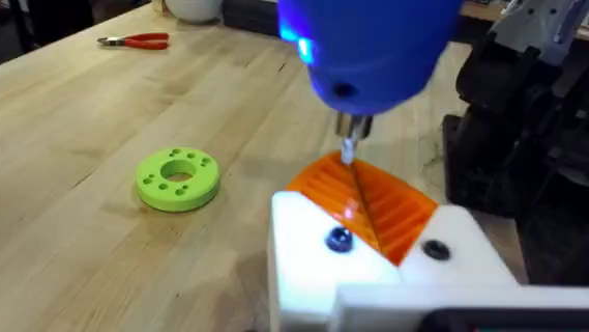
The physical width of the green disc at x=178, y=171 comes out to 85 mm.
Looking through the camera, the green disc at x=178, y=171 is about 422 mm away.
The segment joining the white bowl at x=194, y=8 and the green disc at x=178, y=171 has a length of 510 mm.
